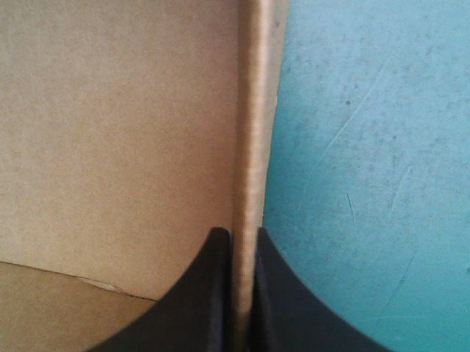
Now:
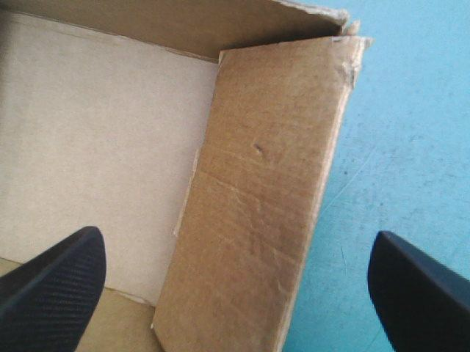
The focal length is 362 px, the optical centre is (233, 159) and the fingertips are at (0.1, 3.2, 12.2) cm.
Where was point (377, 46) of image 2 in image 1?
out of view
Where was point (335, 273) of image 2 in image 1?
[341, 225]
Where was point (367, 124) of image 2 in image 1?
[372, 37]
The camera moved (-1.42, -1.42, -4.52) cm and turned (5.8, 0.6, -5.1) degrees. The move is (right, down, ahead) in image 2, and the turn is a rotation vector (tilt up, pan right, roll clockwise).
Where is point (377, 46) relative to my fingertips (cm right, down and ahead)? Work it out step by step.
Same point in image 1: out of view, so can't triangulate
Depth by eye ~ 23.7 cm
Right of the camera ~ 9.3 cm
Down from the camera ~ -7.3 cm
Offset = (right, down, depth) - fingertips = (9.3, -7.3, 23.7) - (0.1, 3.2, 12.2) = (9.2, -10.5, 11.5) cm
If I closed now, would that point be between the fingertips? no
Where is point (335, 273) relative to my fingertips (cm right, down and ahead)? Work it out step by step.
Same point in image 1: (341, 225)
Lens distortion: small
With the camera's turn undone = (341, 225) rotated by (-5.8, -0.6, 5.1) degrees = (331, 273)
Parallax in x = 331 - 335 = -4 px, too small to triangulate
Depth by eye ~ 24.8 cm
Right of the camera = (x - centre x) * depth / focal length = (335 - 233) * 24.8 / 362 = 7.0 cm
Down from the camera = (y - centre y) * depth / focal length = (273 - 159) * 24.8 / 362 = 7.8 cm
Offset = (right, down, depth) - fingertips = (7.0, 7.8, 24.8) - (0.1, 3.2, 12.2) = (6.9, 4.6, 12.6) cm
If I closed now, would that point be between the fingertips? no
